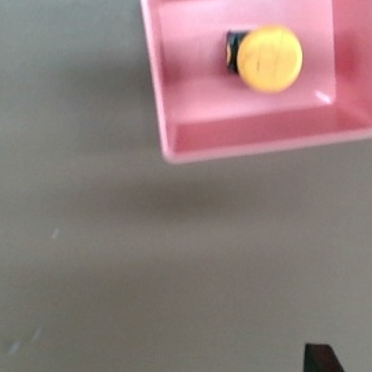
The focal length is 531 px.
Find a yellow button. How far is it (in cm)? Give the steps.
Pixel: (267, 60)
Edge pixels: (236, 59), (302, 59)
Size in pixels = 302 - 236 = 66 px
Real size ≈ 4.0 cm
Depth = focal length × real size / size in pixels = 531 × 4.0 / 66 = 32.2 cm
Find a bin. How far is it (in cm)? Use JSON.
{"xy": [356, 55], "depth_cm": 36.2}
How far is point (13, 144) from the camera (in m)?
0.40
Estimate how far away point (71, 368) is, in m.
0.46
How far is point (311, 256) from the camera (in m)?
0.44
